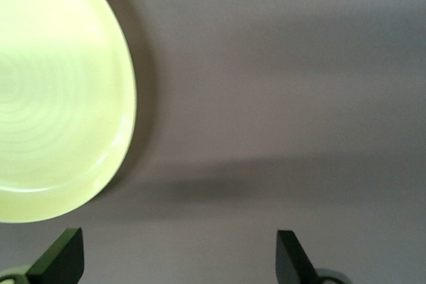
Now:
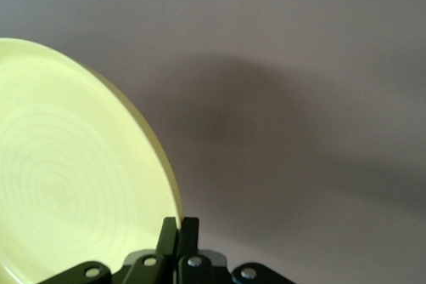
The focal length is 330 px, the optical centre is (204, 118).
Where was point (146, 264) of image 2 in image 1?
on the gripper
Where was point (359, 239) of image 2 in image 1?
[199, 218]
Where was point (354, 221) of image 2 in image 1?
[183, 197]
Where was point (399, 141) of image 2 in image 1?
[184, 69]
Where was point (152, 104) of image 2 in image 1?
out of view
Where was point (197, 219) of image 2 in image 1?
on the gripper
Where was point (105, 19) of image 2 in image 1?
out of view
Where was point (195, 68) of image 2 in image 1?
out of view
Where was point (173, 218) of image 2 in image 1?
on the gripper
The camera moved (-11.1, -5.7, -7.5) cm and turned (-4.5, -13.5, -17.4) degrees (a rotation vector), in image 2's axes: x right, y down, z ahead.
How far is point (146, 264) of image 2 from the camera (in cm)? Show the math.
In image 1: it moves with the camera, so can't triangulate
Depth ≈ 11.7 cm
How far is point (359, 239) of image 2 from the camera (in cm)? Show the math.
In image 1: (199, 218)
Lens distortion: small
Corrected for the turn = (199, 218) rotated by (4.5, 13.5, 17.4) degrees = (250, 197)
Shift in x = 250 - 359 = -109 px
Pixels from centre = 250 - 204 = 46 px
Depth = (focal length × move right - pixels from centre × move ahead) / shift = (330 × (-11.1) - 46 × (-7.5)) / (-109) = (-3663 - (-345)) / (-109) = -3318 / (-109) = 30.4 cm
